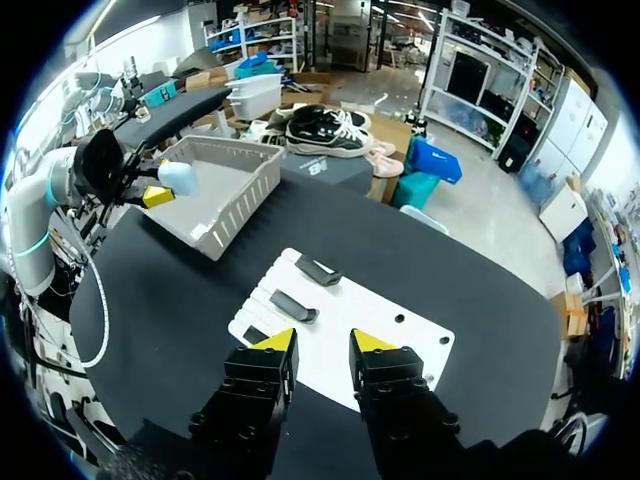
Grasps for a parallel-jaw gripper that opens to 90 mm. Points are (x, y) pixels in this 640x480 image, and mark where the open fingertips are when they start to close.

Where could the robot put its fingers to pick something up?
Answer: [[310, 287], [325, 264]]

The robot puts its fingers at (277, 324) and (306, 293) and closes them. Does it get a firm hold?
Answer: Yes

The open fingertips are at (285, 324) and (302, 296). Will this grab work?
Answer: Yes

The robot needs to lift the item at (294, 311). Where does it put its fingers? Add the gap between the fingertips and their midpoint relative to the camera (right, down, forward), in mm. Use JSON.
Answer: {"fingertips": [[286, 323], [302, 297]], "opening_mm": 42, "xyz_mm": [-40, 80, 273]}

